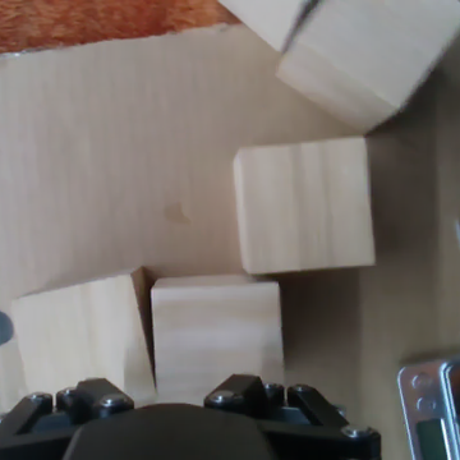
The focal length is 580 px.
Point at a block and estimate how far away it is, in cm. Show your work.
Location: (216, 312)
Edges: (155, 343), (280, 335)
Apparent size = sqrt((280 - 155)**2 + (343 - 335)**2) = 125 px
Actual size ~ 5.9 cm
Distance = focal length * actual size / apparent size = 580 * 5.9 / 125 = 27.4 cm
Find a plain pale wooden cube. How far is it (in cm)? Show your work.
Location: (300, 180)
Edges: (238, 211), (368, 200)
Apparent size = sqrt((368 - 238)**2 + (211 - 200)**2) = 130 px
Actual size ~ 6.0 cm
Distance = focal length * actual size / apparent size = 580 * 6.0 / 130 = 26.8 cm
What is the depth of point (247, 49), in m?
0.334
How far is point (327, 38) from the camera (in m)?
0.273
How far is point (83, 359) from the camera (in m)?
0.277
